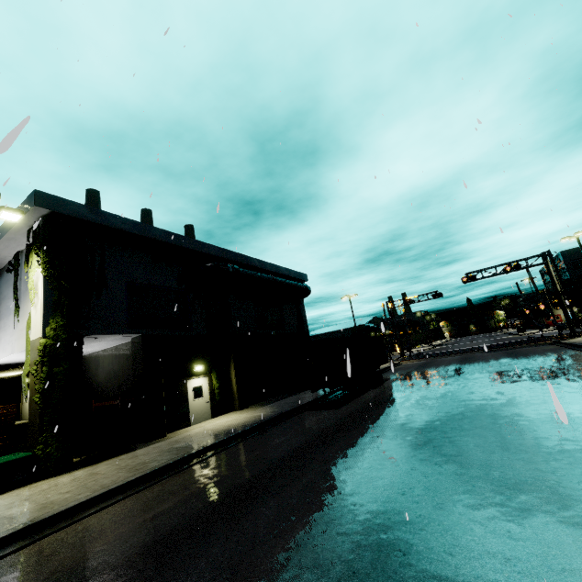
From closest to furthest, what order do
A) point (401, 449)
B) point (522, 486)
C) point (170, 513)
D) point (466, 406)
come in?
1. point (522, 486)
2. point (170, 513)
3. point (401, 449)
4. point (466, 406)

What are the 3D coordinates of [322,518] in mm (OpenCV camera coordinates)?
(565, 4083, 5254)

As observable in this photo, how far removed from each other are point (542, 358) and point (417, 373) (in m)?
8.30

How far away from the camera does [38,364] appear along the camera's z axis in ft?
34.9

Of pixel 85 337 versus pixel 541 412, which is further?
pixel 85 337

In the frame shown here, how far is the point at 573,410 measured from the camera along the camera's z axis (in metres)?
8.67

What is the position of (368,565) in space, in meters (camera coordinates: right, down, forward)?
(1.04, 3.69, 3.94)

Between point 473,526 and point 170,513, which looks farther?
point 170,513

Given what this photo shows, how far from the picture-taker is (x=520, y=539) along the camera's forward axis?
12.9 ft

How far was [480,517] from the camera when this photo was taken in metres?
4.54

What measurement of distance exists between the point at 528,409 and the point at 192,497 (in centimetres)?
1040

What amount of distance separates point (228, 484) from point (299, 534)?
335 cm

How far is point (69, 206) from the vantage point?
12.4m

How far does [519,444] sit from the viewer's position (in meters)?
6.95

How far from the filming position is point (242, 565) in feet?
14.3

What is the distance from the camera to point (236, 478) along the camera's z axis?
25.7 feet

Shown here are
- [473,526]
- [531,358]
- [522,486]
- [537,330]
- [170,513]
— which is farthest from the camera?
[537,330]

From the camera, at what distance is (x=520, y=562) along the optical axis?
11.7 feet

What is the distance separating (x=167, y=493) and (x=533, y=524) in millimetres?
7784

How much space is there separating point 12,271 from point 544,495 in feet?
69.5

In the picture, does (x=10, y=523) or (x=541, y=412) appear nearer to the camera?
(x=10, y=523)

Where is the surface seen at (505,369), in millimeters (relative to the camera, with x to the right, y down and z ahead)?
(13430, 4947, 18451)

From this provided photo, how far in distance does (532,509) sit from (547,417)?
5.45 metres
